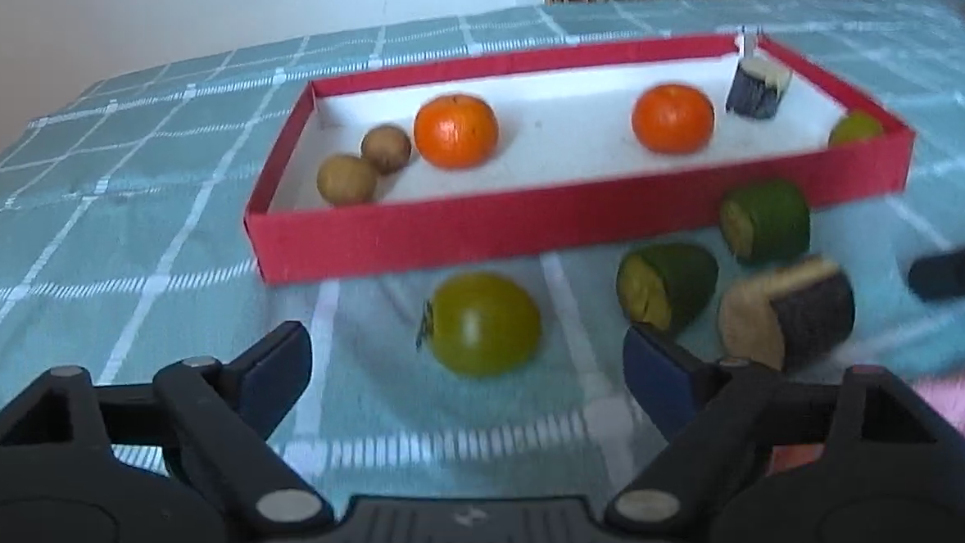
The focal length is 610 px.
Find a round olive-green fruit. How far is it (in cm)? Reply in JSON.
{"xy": [481, 323], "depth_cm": 17.9}
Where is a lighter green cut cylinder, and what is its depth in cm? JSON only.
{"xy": [765, 222], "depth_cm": 21.4}
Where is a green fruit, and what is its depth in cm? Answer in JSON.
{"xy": [854, 128], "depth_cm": 26.3}
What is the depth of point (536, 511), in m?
0.06
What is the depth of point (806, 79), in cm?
34.8
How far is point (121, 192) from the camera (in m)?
0.35
